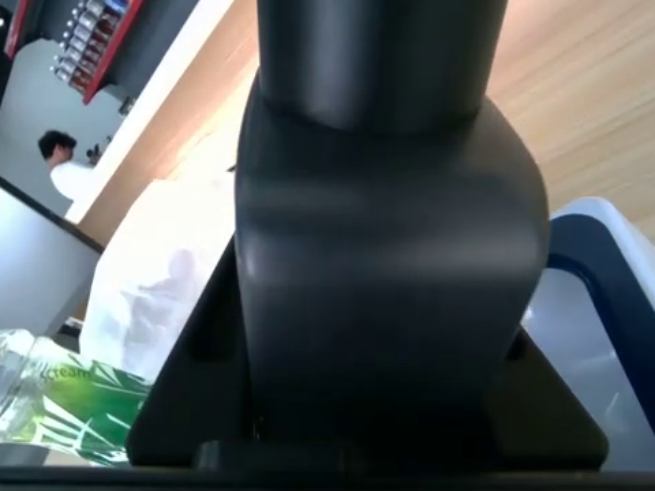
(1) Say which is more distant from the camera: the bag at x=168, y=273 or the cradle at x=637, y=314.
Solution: bag
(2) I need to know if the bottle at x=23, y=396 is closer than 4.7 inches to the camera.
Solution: No
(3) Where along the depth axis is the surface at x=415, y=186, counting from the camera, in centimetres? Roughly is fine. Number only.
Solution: 5
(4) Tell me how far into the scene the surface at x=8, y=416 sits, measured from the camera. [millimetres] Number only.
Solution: 248
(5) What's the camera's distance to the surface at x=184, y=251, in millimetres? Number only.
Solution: 375
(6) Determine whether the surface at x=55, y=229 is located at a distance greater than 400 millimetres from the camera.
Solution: Yes
